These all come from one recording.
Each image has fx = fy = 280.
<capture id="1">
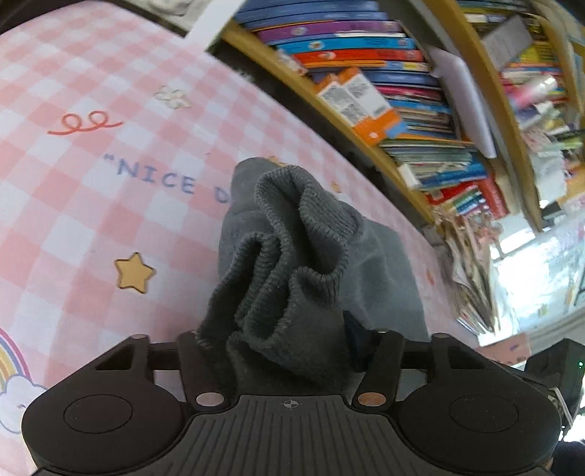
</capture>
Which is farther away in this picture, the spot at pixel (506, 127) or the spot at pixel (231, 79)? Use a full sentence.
Given the spot at pixel (506, 127) and the spot at pixel (231, 79), the farther one from the lens is the spot at pixel (506, 127).
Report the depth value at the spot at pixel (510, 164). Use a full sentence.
The distance from the camera to the spot at pixel (510, 164) comes out to 21.9 inches.
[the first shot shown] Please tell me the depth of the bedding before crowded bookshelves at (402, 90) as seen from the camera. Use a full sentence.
The bedding before crowded bookshelves at (402, 90) appear at a camera distance of 17.0 inches.
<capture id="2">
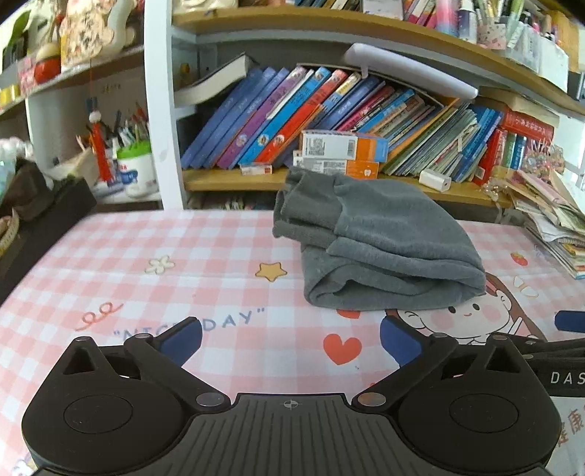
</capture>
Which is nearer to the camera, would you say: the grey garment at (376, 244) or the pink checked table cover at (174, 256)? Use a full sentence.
Between the pink checked table cover at (174, 256) and the grey garment at (376, 244), the nearer to the camera turns out to be the grey garment.
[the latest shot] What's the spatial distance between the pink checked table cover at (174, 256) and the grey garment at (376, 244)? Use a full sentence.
As the crow flies, the pink checked table cover at (174, 256) to the grey garment at (376, 244) is 9.7 inches.
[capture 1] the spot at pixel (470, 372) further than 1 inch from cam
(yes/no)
yes
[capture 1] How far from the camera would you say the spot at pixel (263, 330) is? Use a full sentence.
The range from the camera to the spot at pixel (263, 330) is 3.5 inches.
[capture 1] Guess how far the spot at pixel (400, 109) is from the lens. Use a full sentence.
The spot at pixel (400, 109) sits 18.3 inches from the camera.
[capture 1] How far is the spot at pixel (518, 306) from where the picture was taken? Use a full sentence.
From where the picture was taken, the spot at pixel (518, 306) is about 63.2 inches away.
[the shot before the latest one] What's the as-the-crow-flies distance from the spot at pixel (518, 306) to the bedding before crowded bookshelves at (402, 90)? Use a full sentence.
From the spot at pixel (518, 306) to the bedding before crowded bookshelves at (402, 90) it is 84.1 inches.
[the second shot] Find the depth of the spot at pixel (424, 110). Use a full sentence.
The spot at pixel (424, 110) sits 17.6 inches from the camera.
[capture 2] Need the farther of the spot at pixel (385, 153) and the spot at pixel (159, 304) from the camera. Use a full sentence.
From the camera's viewpoint, the farther of the spot at pixel (385, 153) and the spot at pixel (159, 304) is the spot at pixel (385, 153).
